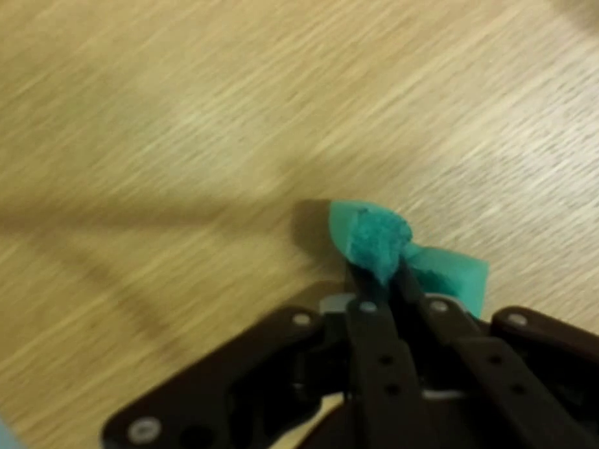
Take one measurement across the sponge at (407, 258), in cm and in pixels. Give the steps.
True size: about 5.9 cm
Edge pixels: (329, 216), (483, 299)
Size in pixels = sqrt((483 - 329)^2 + (299 - 216)^2) = 175 px
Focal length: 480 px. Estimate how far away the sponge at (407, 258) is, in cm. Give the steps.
Depth = focal length * true size / size in pixels = 480 * 5.9 / 175 = 16.2 cm
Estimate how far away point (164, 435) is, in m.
0.08
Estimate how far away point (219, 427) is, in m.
0.09
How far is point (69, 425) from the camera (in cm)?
18.2
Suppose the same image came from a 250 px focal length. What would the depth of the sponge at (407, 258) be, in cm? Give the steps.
Depth = focal length * true size / size in pixels = 250 * 5.9 / 175 = 8.4 cm
